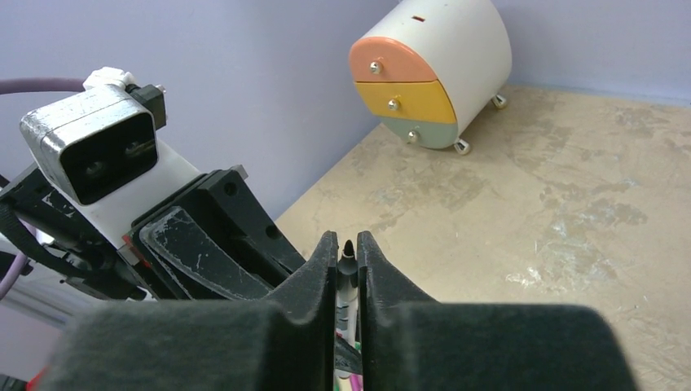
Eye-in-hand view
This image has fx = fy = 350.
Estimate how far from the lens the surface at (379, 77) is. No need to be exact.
Roughly 61 centimeters.
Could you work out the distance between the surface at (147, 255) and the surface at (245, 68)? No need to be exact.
Roughly 66 centimeters.
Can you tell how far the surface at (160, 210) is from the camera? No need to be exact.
Roughly 17 centimeters.
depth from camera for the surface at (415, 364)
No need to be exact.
Roughly 3 centimeters.
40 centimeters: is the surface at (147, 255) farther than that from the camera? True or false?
False.
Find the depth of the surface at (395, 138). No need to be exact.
Roughly 81 centimeters.
